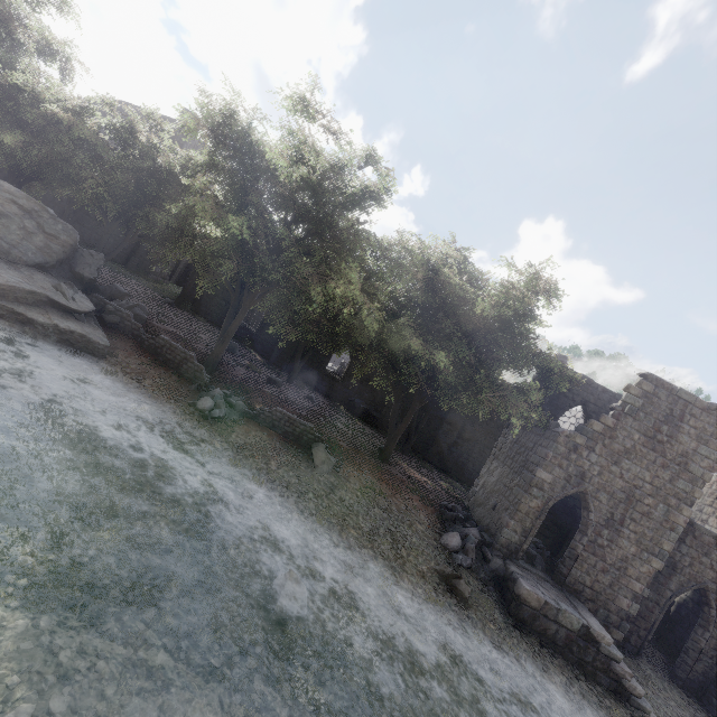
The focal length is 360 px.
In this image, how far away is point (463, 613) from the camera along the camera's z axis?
1165 cm

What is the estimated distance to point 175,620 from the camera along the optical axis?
21.7 ft

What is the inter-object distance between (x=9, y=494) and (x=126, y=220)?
1582 centimetres

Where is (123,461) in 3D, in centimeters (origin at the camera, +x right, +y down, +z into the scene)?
(-626, 273, 955)

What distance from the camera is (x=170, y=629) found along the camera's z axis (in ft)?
21.7

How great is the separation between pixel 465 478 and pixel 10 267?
29.5 metres

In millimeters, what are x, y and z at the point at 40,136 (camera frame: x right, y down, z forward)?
(-14244, -9973, 16078)

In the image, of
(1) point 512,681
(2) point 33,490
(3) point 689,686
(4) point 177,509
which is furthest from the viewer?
(3) point 689,686

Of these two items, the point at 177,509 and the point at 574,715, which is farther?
the point at 574,715

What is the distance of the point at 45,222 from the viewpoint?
1412 cm

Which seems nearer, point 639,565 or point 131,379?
point 131,379

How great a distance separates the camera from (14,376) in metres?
9.59

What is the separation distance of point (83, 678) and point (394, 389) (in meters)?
15.4

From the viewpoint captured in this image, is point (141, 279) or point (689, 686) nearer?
point (689, 686)

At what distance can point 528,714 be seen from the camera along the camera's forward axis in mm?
9539

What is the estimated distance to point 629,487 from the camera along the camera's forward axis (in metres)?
15.0

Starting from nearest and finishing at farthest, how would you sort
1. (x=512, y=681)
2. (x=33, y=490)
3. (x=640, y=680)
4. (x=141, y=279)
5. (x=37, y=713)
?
1. (x=37, y=713)
2. (x=33, y=490)
3. (x=512, y=681)
4. (x=640, y=680)
5. (x=141, y=279)

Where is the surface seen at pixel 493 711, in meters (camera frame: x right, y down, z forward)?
(3.38, 8.86, 8.98)

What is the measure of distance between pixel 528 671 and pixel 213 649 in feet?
32.5

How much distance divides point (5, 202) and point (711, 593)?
32251mm

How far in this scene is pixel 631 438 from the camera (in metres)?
15.1

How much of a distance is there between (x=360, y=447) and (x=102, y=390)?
37.2 feet

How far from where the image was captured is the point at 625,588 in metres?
14.8
